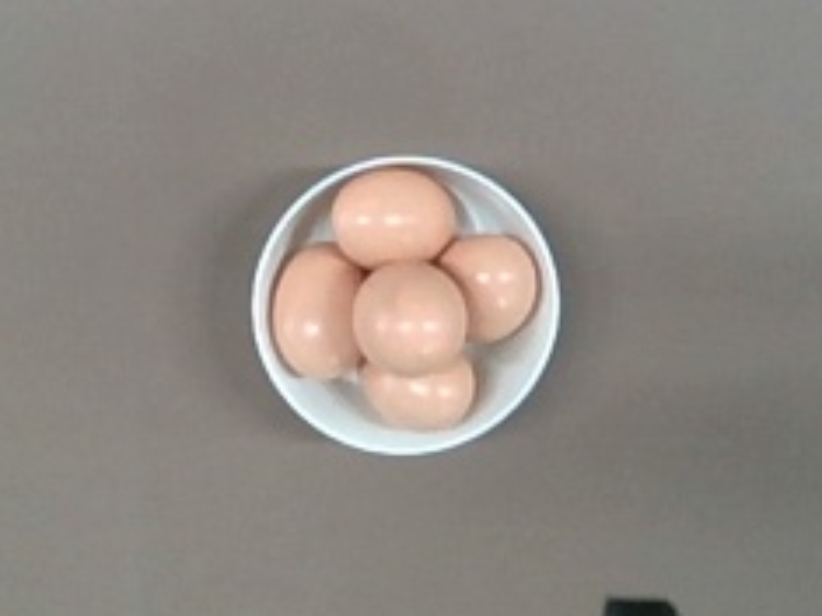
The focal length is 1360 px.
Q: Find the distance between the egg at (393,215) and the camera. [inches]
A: 20.3 in
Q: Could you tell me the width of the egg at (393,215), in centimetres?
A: 4.7 cm
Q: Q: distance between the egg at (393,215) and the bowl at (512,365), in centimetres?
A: 7.8 cm
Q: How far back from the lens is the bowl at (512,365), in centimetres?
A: 53.3 cm
